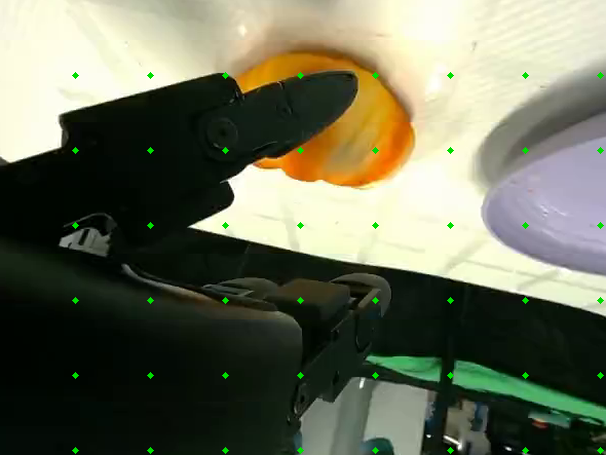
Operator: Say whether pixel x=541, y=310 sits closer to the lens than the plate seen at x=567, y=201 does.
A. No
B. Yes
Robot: A. No
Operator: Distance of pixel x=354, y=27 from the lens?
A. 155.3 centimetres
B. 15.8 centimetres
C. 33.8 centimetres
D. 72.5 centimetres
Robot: B. 15.8 centimetres
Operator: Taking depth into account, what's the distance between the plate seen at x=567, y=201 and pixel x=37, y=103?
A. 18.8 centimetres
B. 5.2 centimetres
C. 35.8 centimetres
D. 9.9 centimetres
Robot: C. 35.8 centimetres
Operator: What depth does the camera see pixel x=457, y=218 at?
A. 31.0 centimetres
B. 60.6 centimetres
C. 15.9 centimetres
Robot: A. 31.0 centimetres
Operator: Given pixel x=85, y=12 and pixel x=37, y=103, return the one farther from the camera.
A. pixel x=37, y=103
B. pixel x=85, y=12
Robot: A. pixel x=37, y=103
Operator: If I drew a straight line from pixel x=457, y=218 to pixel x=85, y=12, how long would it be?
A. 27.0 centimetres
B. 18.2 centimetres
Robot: A. 27.0 centimetres
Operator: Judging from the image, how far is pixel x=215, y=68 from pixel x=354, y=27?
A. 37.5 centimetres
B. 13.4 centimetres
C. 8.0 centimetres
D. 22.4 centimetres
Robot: C. 8.0 centimetres
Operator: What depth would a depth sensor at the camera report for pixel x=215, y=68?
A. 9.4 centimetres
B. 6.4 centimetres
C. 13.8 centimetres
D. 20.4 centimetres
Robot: D. 20.4 centimetres
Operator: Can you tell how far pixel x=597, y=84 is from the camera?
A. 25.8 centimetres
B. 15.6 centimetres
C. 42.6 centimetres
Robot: B. 15.6 centimetres
